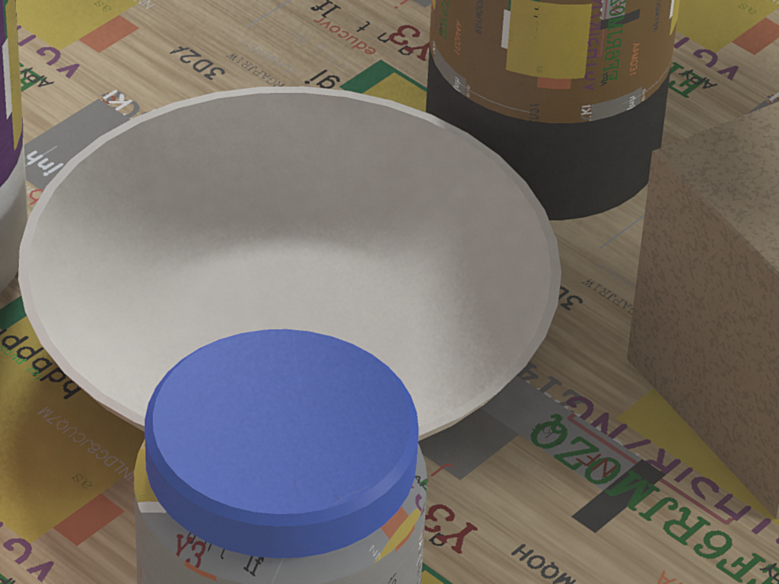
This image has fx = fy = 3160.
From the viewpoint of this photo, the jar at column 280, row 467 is 73.6 cm away.
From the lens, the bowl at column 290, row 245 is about 96.9 cm away.
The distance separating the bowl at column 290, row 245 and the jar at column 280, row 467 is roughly 23.9 cm.
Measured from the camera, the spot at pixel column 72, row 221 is 94.5 cm away.
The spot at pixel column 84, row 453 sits 90.8 cm from the camera.
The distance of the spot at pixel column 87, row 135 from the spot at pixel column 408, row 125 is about 10.8 cm.
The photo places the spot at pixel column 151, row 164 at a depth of 96.7 cm.
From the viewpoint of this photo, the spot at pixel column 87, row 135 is 100.9 cm away.
